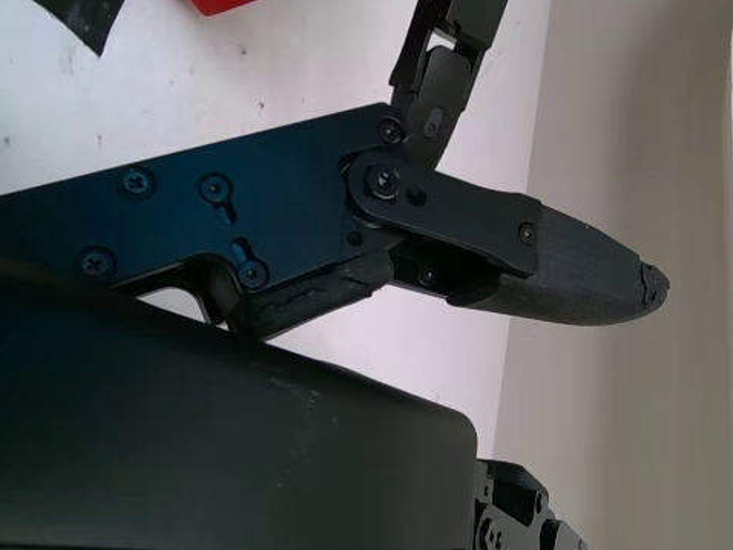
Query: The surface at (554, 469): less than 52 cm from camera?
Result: No.
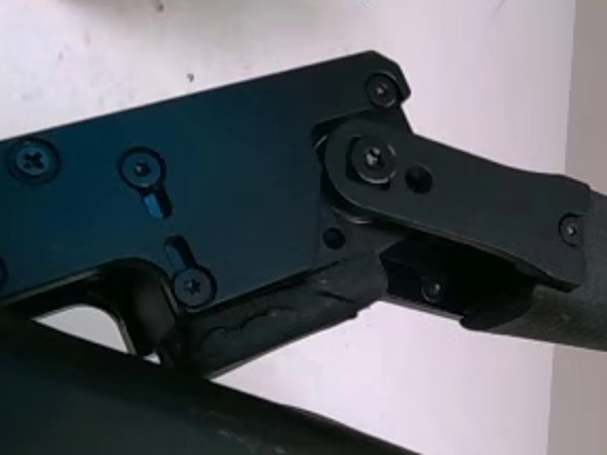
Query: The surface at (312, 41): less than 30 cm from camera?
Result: No.
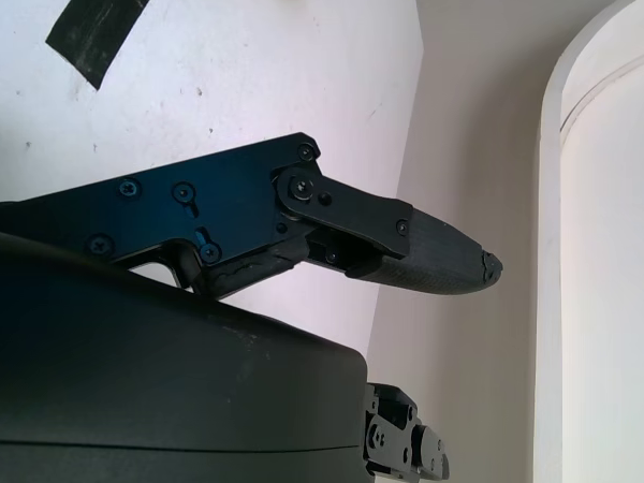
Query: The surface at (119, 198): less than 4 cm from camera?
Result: No.
